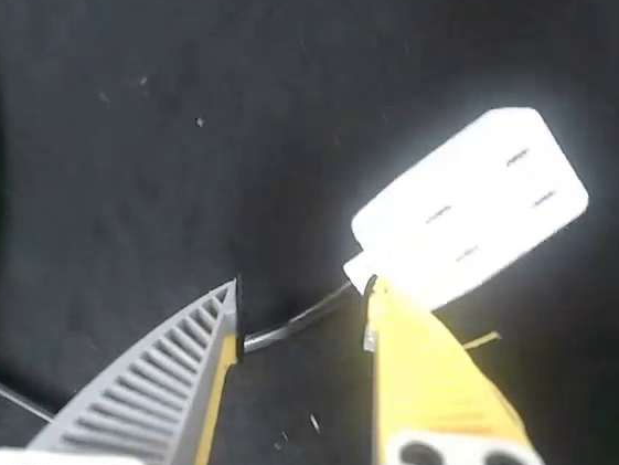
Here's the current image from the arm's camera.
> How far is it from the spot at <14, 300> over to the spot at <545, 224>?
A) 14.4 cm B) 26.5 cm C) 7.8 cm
A) 14.4 cm
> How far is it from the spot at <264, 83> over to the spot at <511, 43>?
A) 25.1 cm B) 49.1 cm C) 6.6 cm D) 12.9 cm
C) 6.6 cm
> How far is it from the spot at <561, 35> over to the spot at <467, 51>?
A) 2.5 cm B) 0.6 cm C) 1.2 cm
A) 2.5 cm
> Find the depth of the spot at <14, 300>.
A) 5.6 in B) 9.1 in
A) 5.6 in
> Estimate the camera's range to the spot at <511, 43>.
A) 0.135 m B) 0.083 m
A) 0.135 m
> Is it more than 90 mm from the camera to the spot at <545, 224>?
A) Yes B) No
A) Yes
